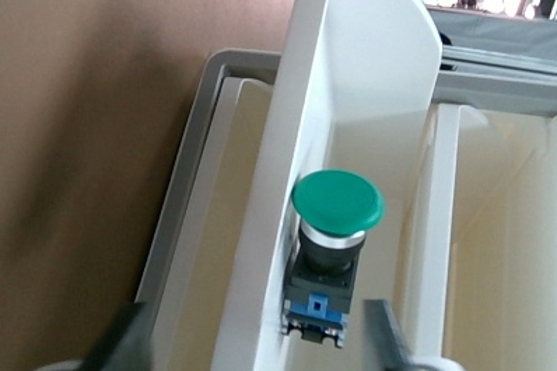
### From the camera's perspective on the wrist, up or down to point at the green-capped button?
Up

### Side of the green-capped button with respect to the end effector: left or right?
Right

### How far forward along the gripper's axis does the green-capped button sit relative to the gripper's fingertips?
Around 2.2 cm

